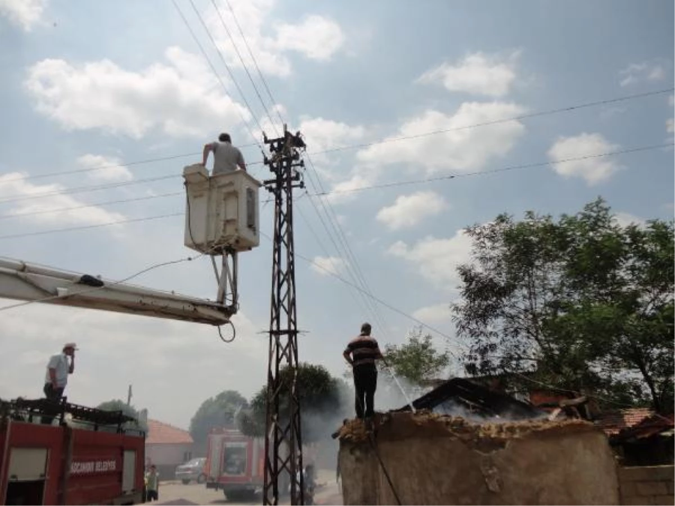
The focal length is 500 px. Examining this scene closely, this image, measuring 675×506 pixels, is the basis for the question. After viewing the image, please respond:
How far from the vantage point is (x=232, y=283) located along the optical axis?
766 cm

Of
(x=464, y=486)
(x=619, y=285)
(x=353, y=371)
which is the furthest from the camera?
(x=619, y=285)

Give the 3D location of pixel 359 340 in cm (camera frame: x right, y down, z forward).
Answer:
(33, 130, 735)

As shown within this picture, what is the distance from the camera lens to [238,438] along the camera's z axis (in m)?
26.1

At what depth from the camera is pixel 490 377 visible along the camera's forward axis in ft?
53.6

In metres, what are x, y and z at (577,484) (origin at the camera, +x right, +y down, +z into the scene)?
(2.86, 2.76, 5.96)

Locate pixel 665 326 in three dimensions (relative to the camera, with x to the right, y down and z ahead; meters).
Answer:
(8.40, 1.88, 12.78)

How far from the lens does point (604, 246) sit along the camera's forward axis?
14.6 meters

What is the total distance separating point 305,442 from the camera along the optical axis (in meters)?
31.3

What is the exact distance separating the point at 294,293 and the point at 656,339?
31.6 ft

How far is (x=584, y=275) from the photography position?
15.1 meters

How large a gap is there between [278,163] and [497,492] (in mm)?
11431

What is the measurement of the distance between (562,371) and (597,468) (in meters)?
9.59

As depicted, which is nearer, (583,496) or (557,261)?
(583,496)

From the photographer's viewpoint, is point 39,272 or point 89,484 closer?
point 39,272

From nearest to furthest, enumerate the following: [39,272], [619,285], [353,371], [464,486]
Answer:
[39,272] → [464,486] → [353,371] → [619,285]

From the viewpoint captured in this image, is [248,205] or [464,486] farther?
[248,205]

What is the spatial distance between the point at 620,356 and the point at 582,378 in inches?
56.5

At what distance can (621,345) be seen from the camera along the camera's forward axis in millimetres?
13406

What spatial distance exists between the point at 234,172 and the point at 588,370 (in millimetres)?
12081

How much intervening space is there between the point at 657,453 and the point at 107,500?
14436 mm

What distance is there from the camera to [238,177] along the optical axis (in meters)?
8.04

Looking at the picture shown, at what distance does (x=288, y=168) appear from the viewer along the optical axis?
15.2m
